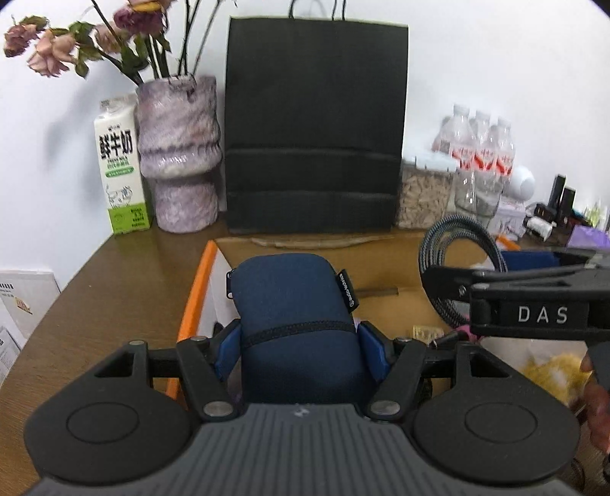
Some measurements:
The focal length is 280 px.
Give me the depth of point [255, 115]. 35.0 centimeters
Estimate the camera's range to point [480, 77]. 40.8 centimeters
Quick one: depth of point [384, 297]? 29.6 centimeters
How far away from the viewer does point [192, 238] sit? 41.0 centimeters
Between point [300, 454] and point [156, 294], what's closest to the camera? point [300, 454]
